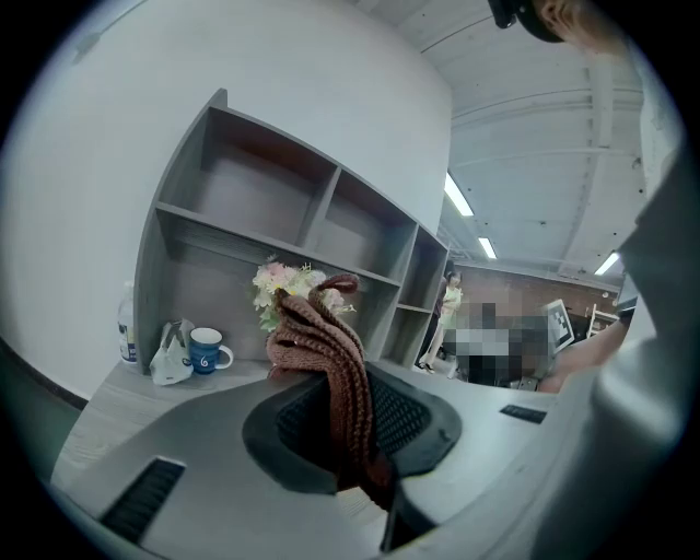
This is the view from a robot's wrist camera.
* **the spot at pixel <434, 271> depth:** 68.7 cm
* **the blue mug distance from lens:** 26.9 cm
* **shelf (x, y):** <273, 208>
